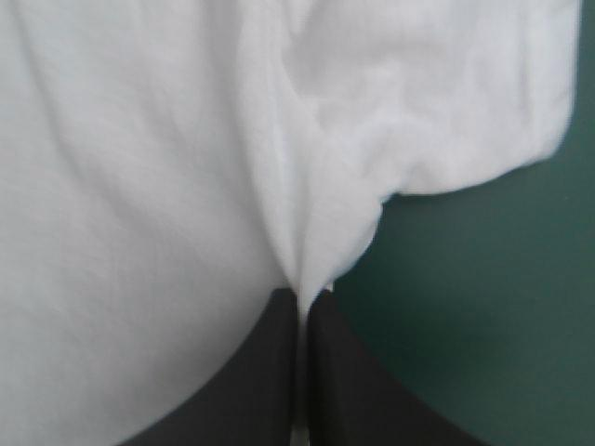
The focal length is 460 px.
[request] Give the 3D distance separating pixel column 577, row 58 and pixel column 486, row 93. [m] Number only.
[reply] 0.033
[request] what depth is pixel column 517, row 254 at
[m] Number only.
[reply] 0.152
[request] At what distance from the camera does pixel column 462, row 245 appear? [m] Number only.
[reply] 0.154
[request] what's the real distance pixel column 556, row 178 to pixel column 462, row 245
[m] Number only.
[reply] 0.037
[request] If I'm looking through this camera, how far away is pixel column 577, row 58? [m] Number only.
[reply] 0.151
[request] If I drew a straight line from pixel column 517, row 254 to pixel column 509, row 130, how long would it be? [m] Number only.
[reply] 0.040
[request] Checking: how far is pixel column 509, row 130 from my camera right now? [m] Number only.
[reply] 0.148
